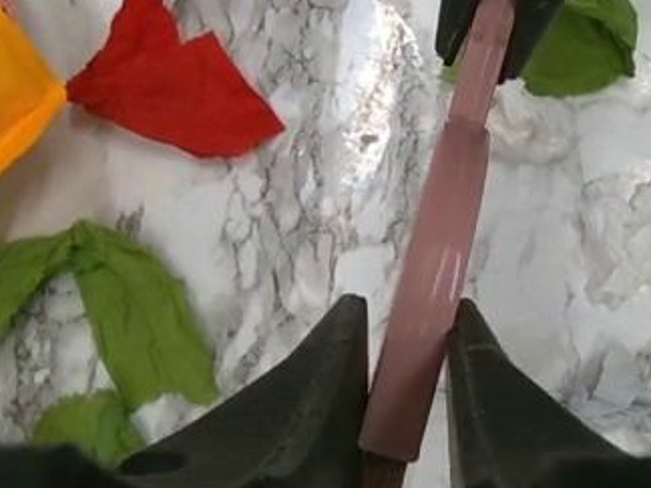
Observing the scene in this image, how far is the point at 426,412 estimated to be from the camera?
4.84 inches

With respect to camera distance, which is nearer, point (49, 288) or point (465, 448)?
point (465, 448)

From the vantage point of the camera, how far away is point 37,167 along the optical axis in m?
0.41

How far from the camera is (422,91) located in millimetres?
406

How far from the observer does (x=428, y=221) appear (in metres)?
0.14

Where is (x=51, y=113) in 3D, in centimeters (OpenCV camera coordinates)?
(-11.4, -5.5, 34.7)

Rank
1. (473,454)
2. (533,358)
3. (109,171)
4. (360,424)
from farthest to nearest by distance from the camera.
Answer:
(109,171) > (533,358) > (360,424) > (473,454)

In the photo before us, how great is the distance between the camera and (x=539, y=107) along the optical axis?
1.289 ft

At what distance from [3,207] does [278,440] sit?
0.36 meters

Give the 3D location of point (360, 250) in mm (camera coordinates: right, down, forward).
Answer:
(18, 3, 396)

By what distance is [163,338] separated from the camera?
386mm

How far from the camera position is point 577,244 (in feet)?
1.27

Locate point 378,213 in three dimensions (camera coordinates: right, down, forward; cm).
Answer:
(2.8, -1.5, 39.8)

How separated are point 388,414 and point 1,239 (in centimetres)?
33.4

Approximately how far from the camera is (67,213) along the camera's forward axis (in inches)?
16.11

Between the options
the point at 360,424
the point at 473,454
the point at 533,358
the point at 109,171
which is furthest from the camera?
the point at 109,171

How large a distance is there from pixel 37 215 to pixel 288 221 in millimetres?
123

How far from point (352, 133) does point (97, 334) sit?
15.7 cm

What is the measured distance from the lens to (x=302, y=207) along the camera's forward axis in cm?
40.1

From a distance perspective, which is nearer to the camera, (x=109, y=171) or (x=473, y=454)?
(x=473, y=454)

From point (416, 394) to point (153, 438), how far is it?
0.29 meters

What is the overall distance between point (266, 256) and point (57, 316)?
10.3cm
